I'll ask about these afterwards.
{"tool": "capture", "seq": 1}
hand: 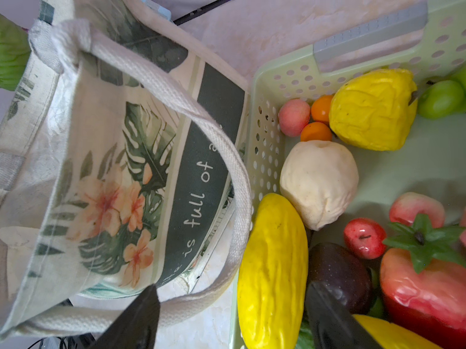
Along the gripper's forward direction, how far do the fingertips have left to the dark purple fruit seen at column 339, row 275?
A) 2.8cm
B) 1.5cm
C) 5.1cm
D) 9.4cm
C) 5.1cm
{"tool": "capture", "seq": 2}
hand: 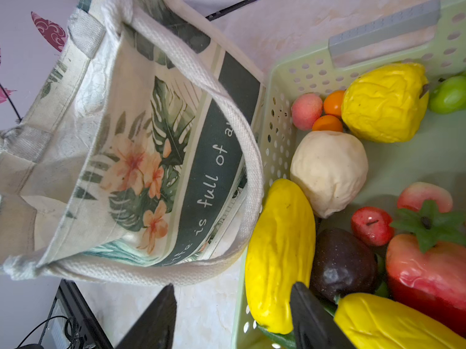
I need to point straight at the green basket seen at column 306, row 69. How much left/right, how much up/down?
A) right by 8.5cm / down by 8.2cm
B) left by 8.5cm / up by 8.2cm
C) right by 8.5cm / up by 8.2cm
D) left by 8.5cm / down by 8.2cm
C) right by 8.5cm / up by 8.2cm
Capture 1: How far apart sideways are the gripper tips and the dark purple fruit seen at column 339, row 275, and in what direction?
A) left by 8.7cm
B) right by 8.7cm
B) right by 8.7cm
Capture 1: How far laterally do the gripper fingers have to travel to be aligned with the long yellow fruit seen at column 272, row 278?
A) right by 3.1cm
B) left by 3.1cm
A) right by 3.1cm
